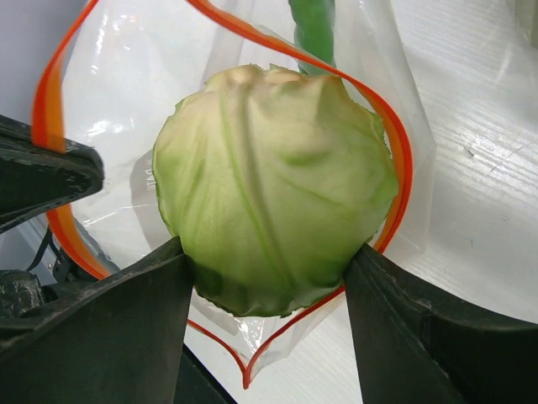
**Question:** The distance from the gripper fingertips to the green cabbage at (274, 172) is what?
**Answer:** Approximately 48 millimetres.

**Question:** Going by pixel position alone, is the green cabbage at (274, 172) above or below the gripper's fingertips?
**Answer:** Above.

